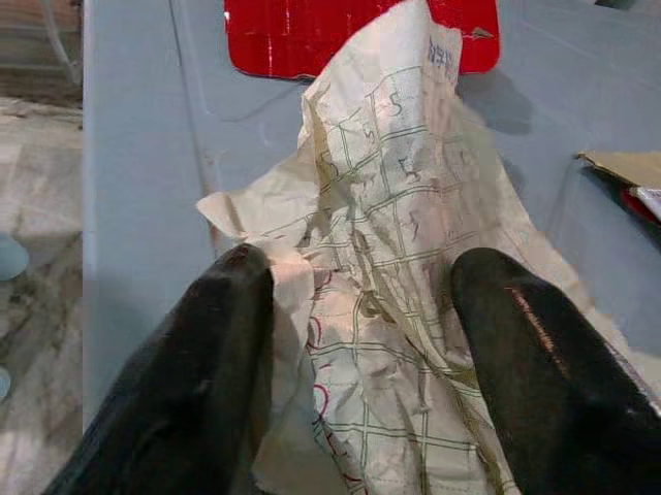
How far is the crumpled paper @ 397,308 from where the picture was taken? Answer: ~3.8 in
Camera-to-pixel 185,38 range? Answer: ~6.2 in
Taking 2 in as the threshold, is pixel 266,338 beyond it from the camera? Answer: yes
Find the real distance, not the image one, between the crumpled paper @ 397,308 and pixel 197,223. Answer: ~2.3 in
